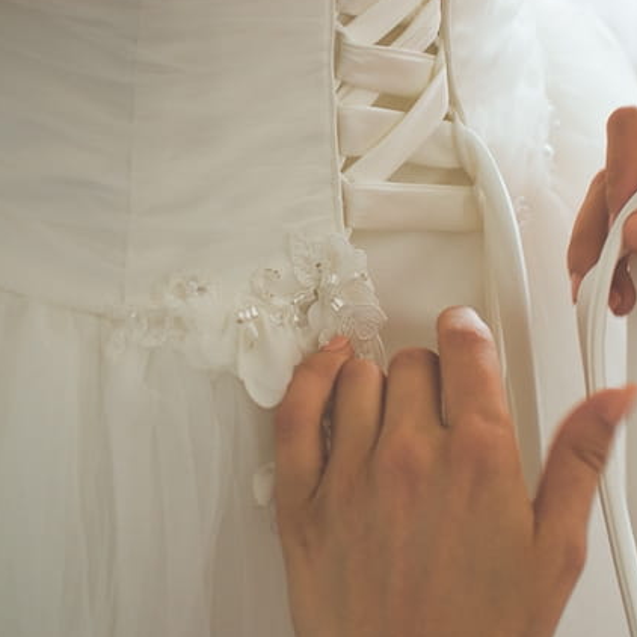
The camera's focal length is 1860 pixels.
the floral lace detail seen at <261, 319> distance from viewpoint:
56.9 centimetres
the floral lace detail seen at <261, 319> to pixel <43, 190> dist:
7.7 centimetres
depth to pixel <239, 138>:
56.8 centimetres
